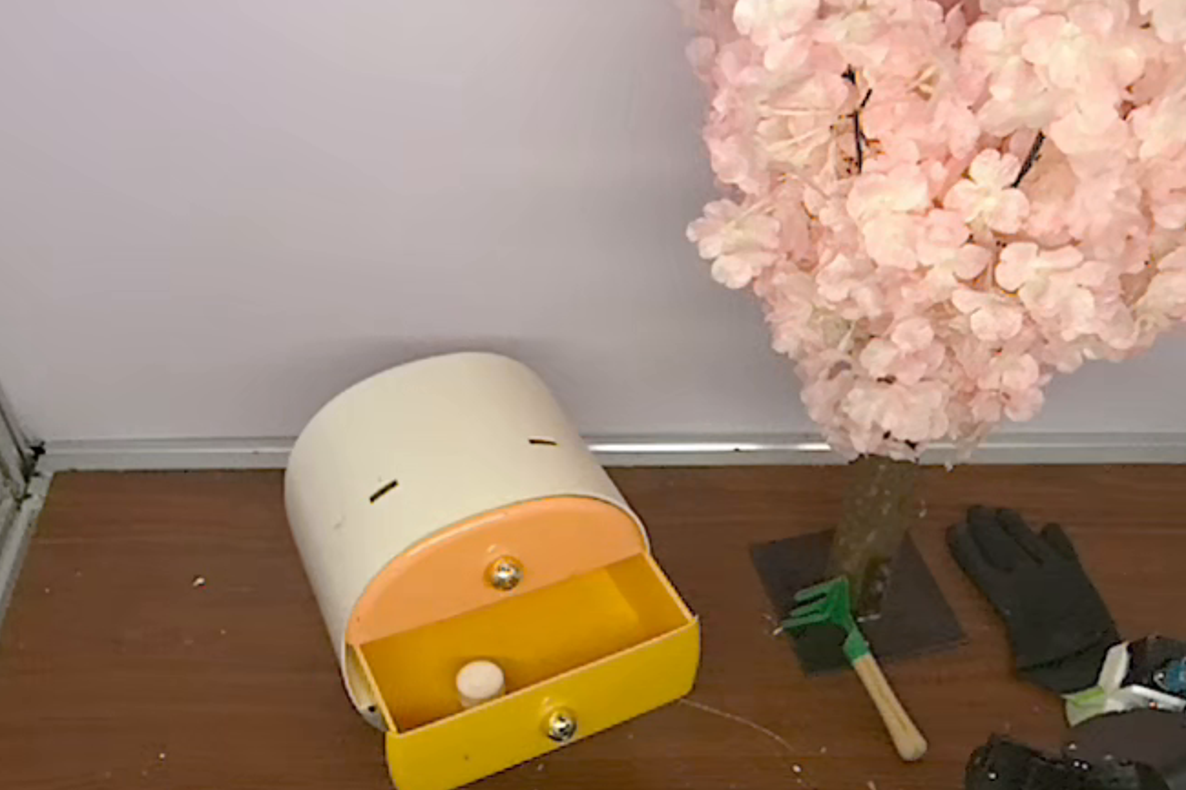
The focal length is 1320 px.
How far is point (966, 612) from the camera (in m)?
1.113
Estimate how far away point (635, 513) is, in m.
0.923
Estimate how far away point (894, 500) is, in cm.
99.9
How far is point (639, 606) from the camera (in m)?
0.974
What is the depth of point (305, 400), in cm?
94.9
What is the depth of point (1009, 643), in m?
1.094
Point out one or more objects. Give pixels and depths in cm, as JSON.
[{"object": "black tree base plate", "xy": [907, 613], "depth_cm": 110.5}]
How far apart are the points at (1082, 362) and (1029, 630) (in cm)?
34.0
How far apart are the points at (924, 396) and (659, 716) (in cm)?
28.8
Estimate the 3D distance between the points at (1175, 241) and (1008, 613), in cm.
43.1
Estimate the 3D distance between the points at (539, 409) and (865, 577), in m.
0.331
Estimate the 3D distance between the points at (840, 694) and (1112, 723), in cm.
44.7
